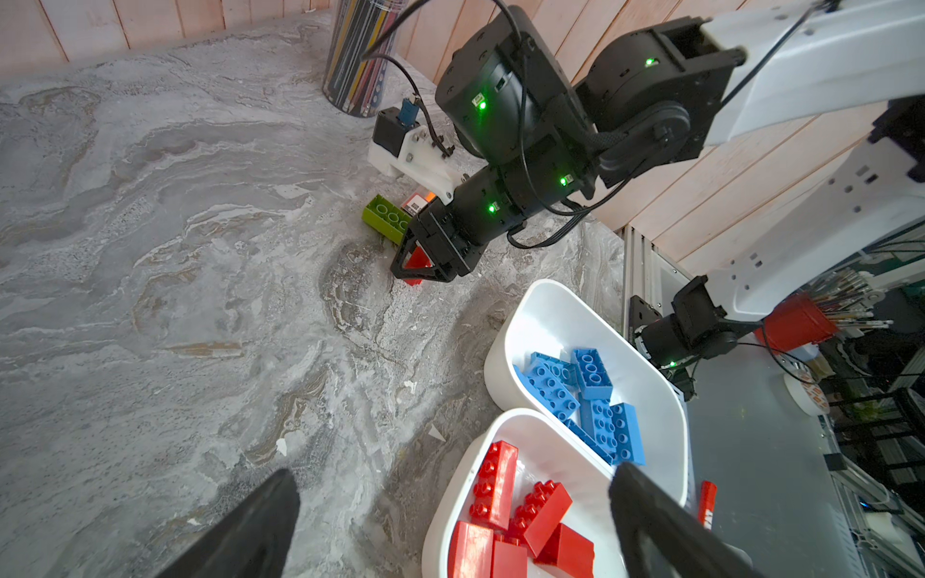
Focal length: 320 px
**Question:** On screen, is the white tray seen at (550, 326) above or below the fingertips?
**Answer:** above

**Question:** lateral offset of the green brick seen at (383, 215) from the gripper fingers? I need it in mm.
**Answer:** left: 78 millimetres

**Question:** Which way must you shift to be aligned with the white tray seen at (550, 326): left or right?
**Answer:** right

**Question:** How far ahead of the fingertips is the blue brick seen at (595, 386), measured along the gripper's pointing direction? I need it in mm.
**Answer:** 237 millimetres

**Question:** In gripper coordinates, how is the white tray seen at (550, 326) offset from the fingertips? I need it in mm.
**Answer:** right: 137 millimetres, then down: 139 millimetres, then forward: 311 millimetres

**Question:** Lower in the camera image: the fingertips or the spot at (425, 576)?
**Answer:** the spot at (425, 576)

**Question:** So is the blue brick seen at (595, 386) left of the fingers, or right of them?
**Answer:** right

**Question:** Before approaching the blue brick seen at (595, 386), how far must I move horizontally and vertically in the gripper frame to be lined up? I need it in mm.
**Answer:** right: 174 millimetres, then down: 173 millimetres

